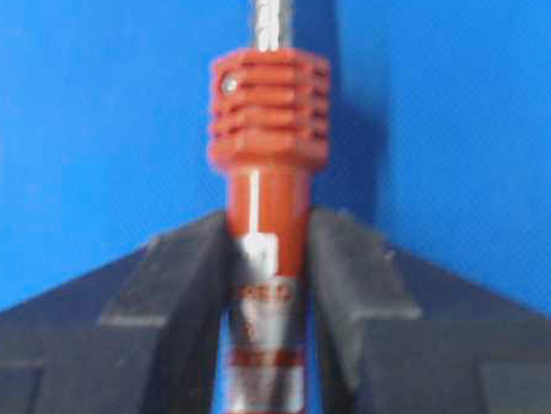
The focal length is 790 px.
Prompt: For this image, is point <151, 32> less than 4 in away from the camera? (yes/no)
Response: no

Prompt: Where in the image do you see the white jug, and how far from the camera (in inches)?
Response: white jug not visible

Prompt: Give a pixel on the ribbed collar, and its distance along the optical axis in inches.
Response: <268, 110>, 5.9 in

